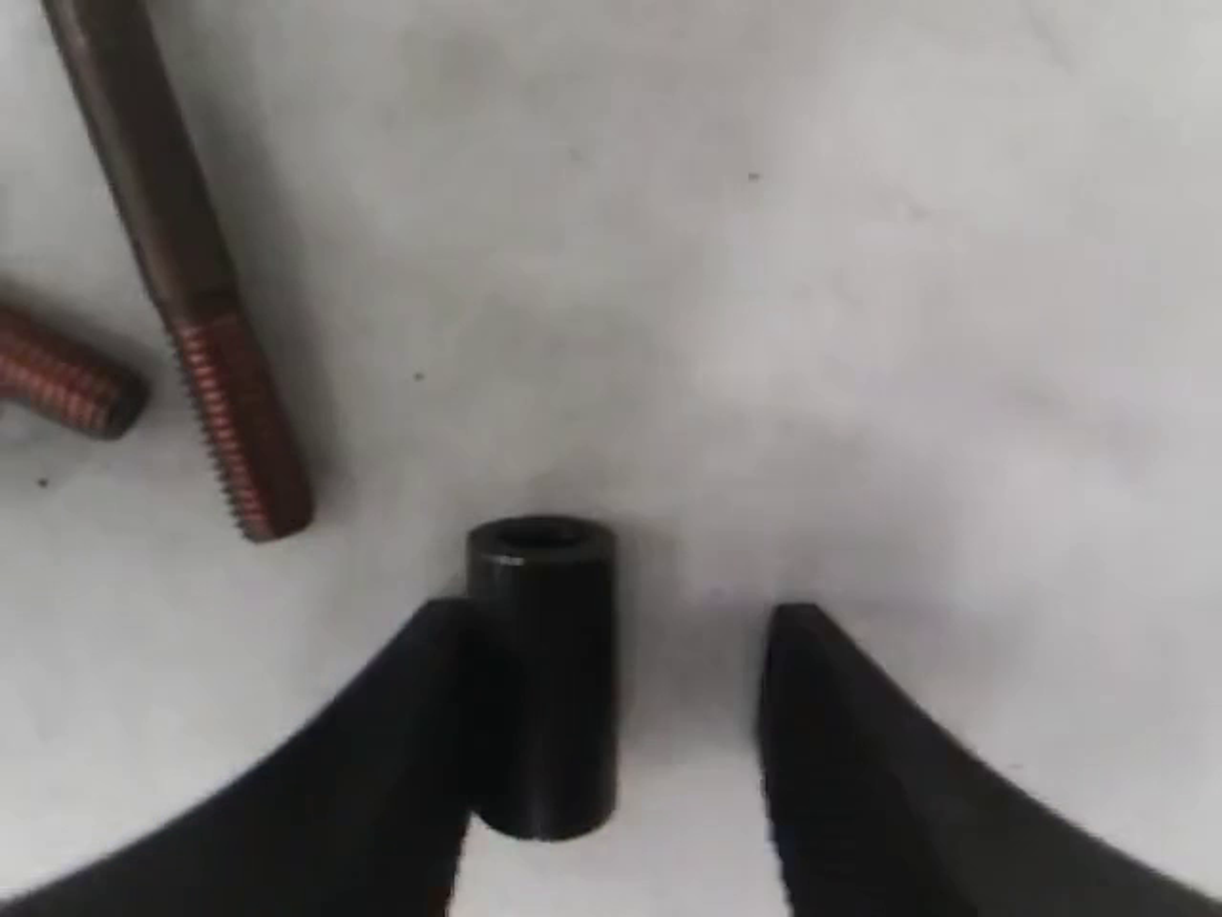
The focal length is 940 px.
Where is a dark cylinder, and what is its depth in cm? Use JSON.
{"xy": [541, 572], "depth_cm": 10.2}
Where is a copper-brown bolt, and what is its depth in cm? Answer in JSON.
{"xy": [107, 46], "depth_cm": 9.6}
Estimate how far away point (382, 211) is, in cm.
10.9
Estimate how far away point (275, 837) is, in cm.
6.7
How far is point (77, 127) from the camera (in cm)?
10.6
